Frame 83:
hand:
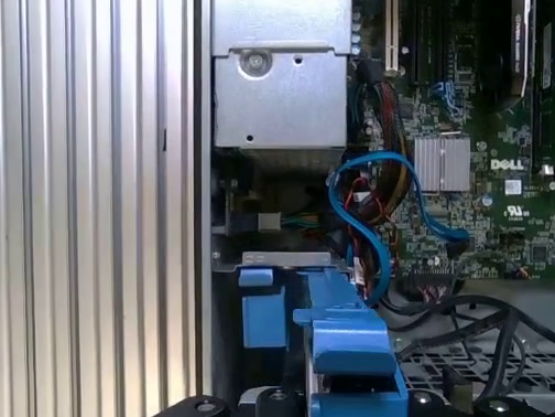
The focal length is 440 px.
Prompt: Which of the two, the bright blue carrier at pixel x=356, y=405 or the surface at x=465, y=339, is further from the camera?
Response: The surface at x=465, y=339.

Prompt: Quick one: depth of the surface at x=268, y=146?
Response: 8.2 inches.

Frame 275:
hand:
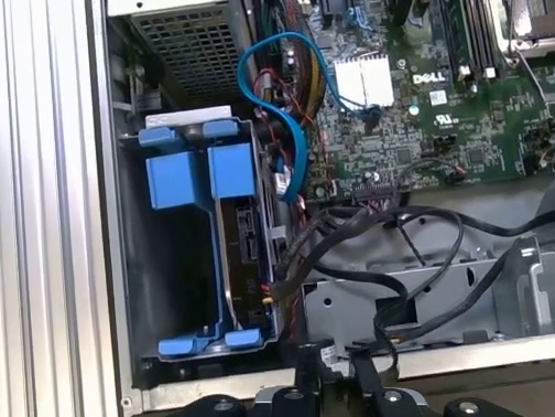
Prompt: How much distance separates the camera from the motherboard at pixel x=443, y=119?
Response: 14.0 inches.

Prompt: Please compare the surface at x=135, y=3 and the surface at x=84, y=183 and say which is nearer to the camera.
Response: The surface at x=135, y=3.

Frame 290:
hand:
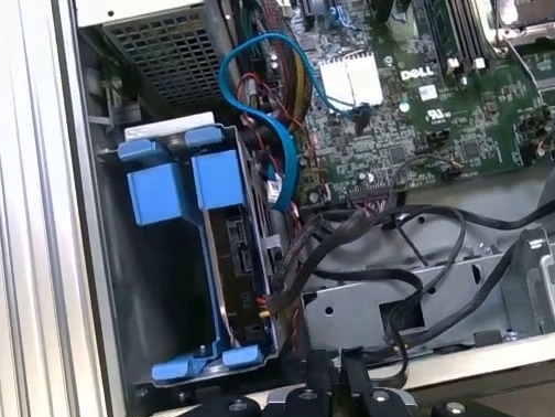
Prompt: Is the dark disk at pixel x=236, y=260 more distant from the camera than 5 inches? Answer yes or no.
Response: Yes.

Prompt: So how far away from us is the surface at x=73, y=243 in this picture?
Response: 14.6 inches.

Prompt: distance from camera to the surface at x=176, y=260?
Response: 11.7 inches.

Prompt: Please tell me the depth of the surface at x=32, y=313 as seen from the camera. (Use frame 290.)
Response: 14.2 inches.

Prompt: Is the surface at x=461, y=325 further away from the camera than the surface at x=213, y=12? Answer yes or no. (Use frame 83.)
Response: Yes.

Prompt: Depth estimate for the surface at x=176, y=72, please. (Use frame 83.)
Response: 15.1 inches.

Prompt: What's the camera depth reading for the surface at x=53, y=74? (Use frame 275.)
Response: 16.1 inches.

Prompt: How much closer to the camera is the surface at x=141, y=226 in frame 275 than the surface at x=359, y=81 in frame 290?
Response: 4.2 inches.

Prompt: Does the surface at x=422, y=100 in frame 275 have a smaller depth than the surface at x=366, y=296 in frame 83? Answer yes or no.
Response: No.

